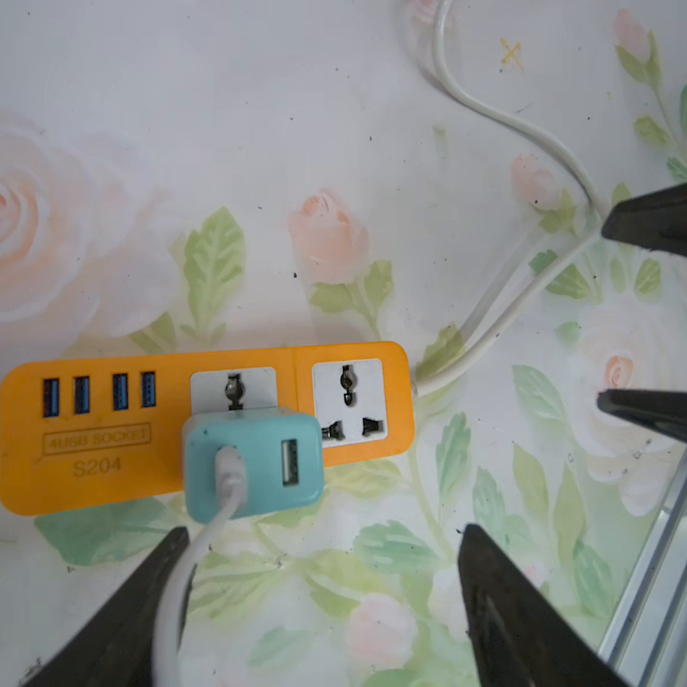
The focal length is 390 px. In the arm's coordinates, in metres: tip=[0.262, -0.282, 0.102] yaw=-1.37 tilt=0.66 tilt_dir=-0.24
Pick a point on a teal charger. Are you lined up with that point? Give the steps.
Teal charger: pixel (275, 437)
Going straight down, the gripper lands at: (307, 519)
Gap right in the image ≈ -0.010 m
Gap up in the image ≈ 0.023 m
Image right, in the arm's axes = (cos(yaw), sin(yaw)) = (cos(-1.37), sin(-1.37)) = (0.199, -0.980)
Image up, in the arm's axes = (-sin(yaw), cos(yaw)) = (0.980, 0.199)
Move = gap right * image right + gap up * image up = -0.010 * (0.199, -0.980) + 0.023 * (0.980, 0.199) = (0.021, 0.014) m
New position = tip + move = (0.262, -0.282) + (0.021, 0.014) = (0.283, -0.268) m
Distance to move = sqrt(0.021^2 + 0.014^2) = 0.025 m
Lined up (within 0.02 m)? 0.025 >= 0.02, so no
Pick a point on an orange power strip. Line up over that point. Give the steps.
Orange power strip: pixel (99, 456)
Going straight down, the gripper lands at: (307, 519)
Gap right in the image ≈ -0.065 m
Gap up in the image ≈ 0.014 m
Image right, in the arm's axes = (cos(yaw), sin(yaw)) = (cos(-1.37), sin(-1.37)) = (0.199, -0.980)
Image up, in the arm's axes = (-sin(yaw), cos(yaw)) = (0.980, 0.199)
Move = gap right * image right + gap up * image up = -0.065 * (0.199, -0.980) + 0.014 * (0.980, 0.199) = (0.001, 0.066) m
New position = tip + move = (0.262, -0.282) + (0.001, 0.066) = (0.263, -0.216) m
Distance to move = sqrt(0.001^2 + 0.066^2) = 0.066 m
Lined up already (within 0.02 m)? 0.066 >= 0.02, so no
